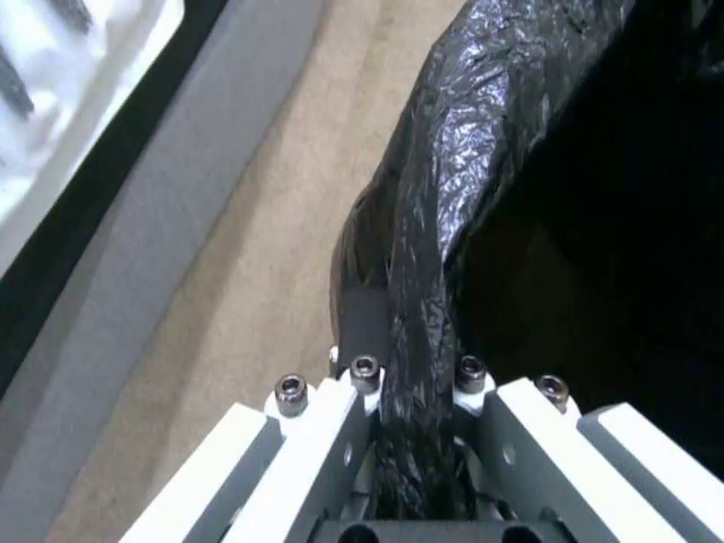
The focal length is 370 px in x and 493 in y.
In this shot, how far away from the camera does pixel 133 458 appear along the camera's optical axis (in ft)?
1.551

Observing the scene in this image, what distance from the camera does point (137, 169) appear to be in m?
0.435

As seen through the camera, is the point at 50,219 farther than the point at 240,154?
No

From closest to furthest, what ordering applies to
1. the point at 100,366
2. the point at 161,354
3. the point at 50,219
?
the point at 50,219 < the point at 100,366 < the point at 161,354

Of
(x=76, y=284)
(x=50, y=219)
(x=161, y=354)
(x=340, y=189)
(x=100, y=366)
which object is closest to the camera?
(x=50, y=219)

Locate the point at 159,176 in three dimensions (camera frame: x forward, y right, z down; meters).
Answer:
(0.472, -0.264, -0.095)

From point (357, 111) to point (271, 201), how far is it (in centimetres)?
21.4

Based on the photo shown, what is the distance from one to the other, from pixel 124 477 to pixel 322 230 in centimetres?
36.6

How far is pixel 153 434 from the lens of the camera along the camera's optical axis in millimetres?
484

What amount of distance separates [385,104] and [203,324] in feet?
1.440

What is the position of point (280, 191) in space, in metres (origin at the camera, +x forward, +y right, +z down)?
(0.636, -0.146, -0.108)

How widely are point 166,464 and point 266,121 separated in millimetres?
456

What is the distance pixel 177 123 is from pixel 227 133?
109 millimetres

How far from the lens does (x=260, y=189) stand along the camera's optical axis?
2.103ft

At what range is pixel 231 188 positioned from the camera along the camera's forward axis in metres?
0.630

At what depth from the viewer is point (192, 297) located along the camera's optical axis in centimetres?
56.3

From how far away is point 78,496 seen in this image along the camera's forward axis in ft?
1.504

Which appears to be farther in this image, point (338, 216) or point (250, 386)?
point (338, 216)

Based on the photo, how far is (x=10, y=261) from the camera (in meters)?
0.274

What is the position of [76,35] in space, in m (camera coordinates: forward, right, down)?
(0.277, -0.219, -0.135)

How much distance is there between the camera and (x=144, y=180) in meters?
0.449

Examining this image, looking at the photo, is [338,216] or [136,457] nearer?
[136,457]

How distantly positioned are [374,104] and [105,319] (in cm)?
51.1
